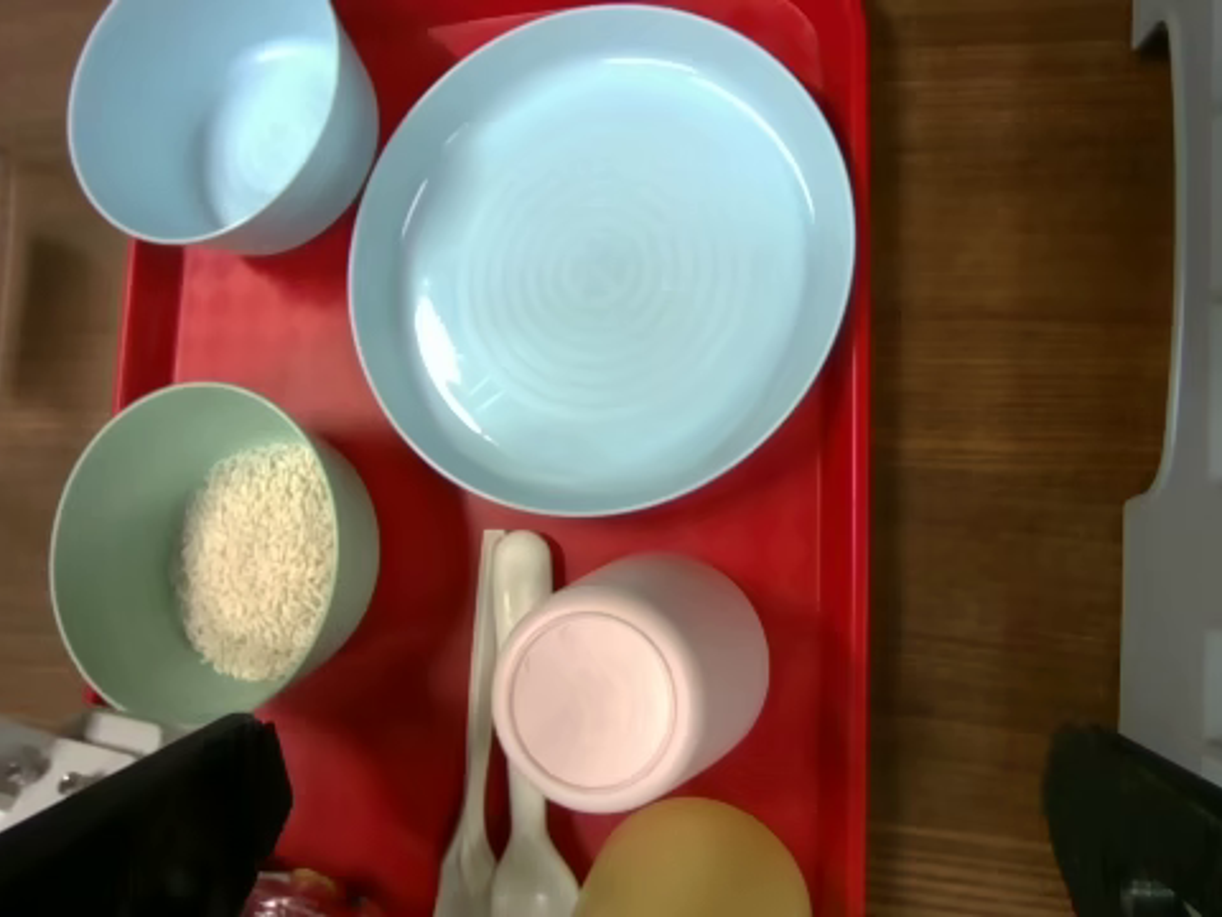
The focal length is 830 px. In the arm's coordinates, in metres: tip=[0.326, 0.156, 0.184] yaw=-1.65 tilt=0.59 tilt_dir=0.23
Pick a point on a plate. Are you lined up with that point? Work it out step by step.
Plate: pixel (602, 255)
Where the gripper would land: (778, 631)
Error right in the picture ≈ -0.064 m
Error up in the picture ≈ 0.136 m
Picture right, in the arm's axes = (cos(yaw), sin(yaw)) = (cos(-1.65), sin(-1.65)) = (-0.079, -0.997)
Picture up, in the arm's axes = (-sin(yaw), cos(yaw)) = (0.997, -0.079)
Move = error right * picture right + error up * picture up = -0.064 * (-0.079, -0.997) + 0.136 * (0.997, -0.079) = (0.141, 0.053) m
New position = tip + move = (0.326, 0.156) + (0.141, 0.053) = (0.467, 0.209) m
Distance to move = sqrt(0.141^2 + 0.053^2) = 0.151 m
Lined up (within 0.02 m)? 0.151 >= 0.02, so no
